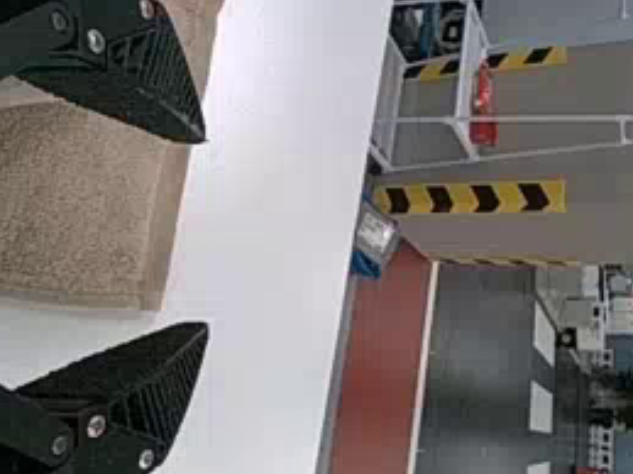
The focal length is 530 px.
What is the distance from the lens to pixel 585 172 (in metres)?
1.810

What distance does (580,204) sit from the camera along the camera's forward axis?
182.6 cm

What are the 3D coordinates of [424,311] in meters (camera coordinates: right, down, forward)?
(0.604, 0.417, 2.921)

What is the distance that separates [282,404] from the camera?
14.61 inches

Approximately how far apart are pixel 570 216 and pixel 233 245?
6.244ft

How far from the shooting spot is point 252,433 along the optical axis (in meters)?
0.348

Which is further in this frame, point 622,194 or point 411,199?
point 411,199

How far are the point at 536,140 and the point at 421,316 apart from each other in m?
1.264

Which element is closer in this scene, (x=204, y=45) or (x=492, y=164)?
(x=204, y=45)

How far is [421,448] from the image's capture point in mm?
2899

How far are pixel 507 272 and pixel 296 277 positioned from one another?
15.704ft

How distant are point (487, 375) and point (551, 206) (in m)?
2.579

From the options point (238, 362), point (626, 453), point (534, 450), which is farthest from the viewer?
point (626, 453)

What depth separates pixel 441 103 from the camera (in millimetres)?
2254

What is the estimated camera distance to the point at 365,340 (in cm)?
234.6

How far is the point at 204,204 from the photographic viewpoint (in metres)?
0.316

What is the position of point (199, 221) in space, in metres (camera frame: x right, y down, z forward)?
(-0.065, -0.009, 0.313)

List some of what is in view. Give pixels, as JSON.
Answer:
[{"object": "towel", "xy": [69, 194]}]
